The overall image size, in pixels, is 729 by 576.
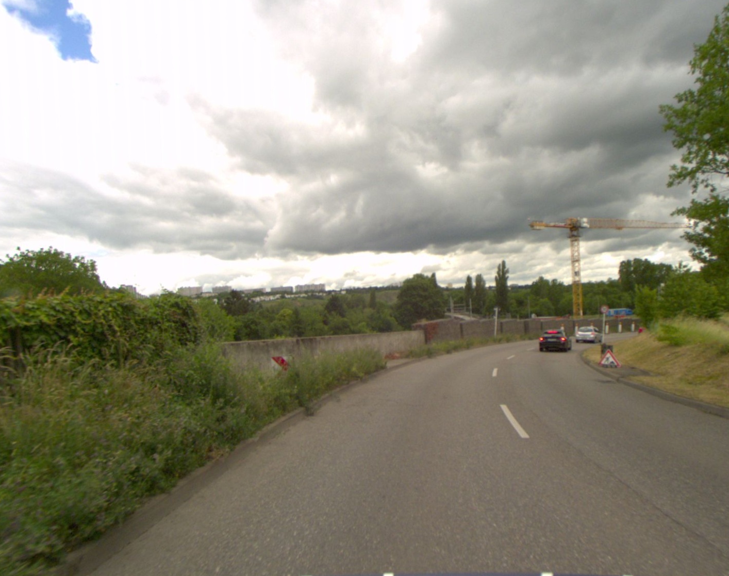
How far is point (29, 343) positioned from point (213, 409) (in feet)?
7.08

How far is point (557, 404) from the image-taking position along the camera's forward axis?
10797 millimetres

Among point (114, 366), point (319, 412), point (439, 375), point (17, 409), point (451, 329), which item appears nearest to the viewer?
point (17, 409)

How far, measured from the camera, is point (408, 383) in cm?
1526

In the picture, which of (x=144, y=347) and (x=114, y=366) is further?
(x=144, y=347)

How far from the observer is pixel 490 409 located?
1012cm

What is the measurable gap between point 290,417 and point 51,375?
4.13m

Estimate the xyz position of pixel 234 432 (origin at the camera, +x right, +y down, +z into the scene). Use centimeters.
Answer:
(-157, 178, 568)

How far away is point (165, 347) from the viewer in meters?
6.70

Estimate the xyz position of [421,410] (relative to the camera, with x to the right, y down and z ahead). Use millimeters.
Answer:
(1292, 2716, 10068)

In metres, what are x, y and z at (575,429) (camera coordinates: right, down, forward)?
(3.78, 2.51, 7.92)

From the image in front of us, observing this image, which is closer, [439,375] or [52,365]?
[52,365]

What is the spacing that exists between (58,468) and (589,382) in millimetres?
15155

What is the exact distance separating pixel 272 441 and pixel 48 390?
284 cm

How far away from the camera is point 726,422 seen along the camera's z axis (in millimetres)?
7605

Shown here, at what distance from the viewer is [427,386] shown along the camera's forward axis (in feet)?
46.6

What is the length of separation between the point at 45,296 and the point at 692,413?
227 feet

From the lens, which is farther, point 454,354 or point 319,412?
point 454,354

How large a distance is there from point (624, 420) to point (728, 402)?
3228mm

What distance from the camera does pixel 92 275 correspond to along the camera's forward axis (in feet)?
211

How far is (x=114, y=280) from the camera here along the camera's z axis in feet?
225

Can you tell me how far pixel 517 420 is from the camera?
346 inches

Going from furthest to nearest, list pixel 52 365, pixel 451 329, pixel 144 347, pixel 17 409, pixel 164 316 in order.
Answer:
pixel 451 329 > pixel 164 316 > pixel 144 347 > pixel 52 365 > pixel 17 409
